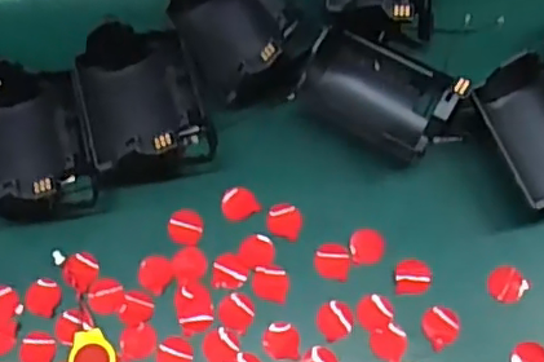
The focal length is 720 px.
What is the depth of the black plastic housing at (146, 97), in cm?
34.0
